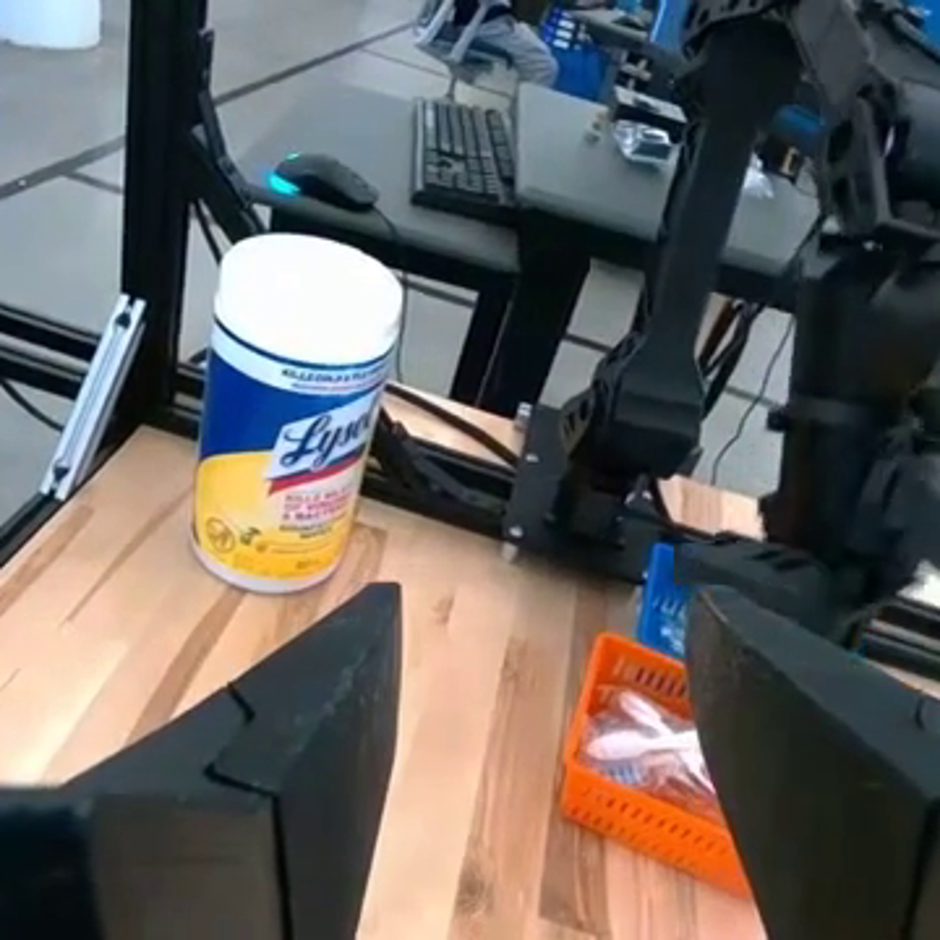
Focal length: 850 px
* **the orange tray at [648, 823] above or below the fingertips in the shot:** Below.
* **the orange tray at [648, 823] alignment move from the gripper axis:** Right: 8.7 cm, then down: 28.1 cm.
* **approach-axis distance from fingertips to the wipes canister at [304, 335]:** 35.7 cm.
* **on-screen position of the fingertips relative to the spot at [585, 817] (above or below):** Above.
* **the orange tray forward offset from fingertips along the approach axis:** 26.5 cm.
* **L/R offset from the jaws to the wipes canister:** Left: 9.8 cm.
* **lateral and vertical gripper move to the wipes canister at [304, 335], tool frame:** Left: 9.8 cm, then down: 3.5 cm.
